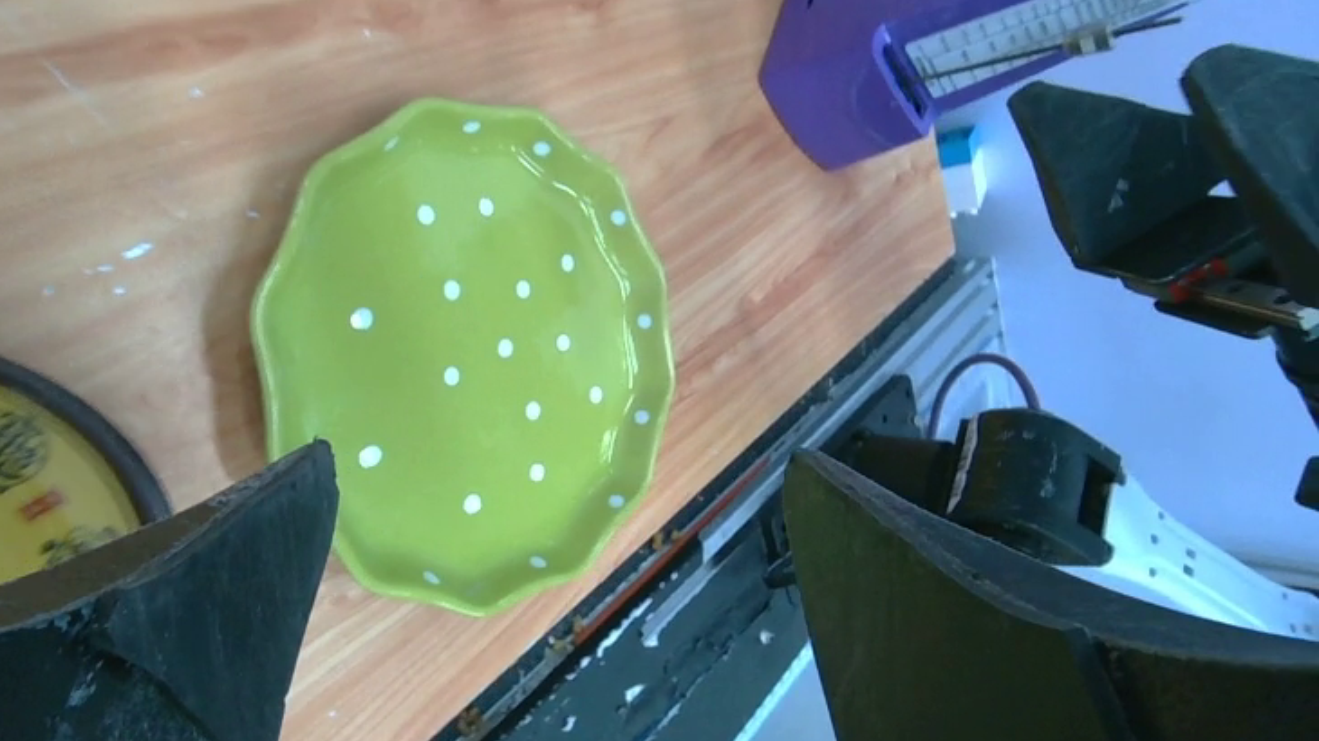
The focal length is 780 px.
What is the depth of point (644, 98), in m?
0.386
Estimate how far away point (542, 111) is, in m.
0.342
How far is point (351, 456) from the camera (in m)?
0.274
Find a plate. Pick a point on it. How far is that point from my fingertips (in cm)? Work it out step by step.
Where the fingertips would meet: pixel (559, 464), depth ≈ 14.9 cm
Plate: pixel (465, 328), depth ≈ 30.5 cm
Ahead = object depth − fingertip depth = 30.5 − 14.9 = 15.6 cm
Right of the fingertips ≈ -3.8 cm
Down from the fingertips ≈ -3.5 cm
Total distance = √(ahead² + right² + down²) = √(15.6² + (-3.8)² + (-3.5)²) = 16.4 cm
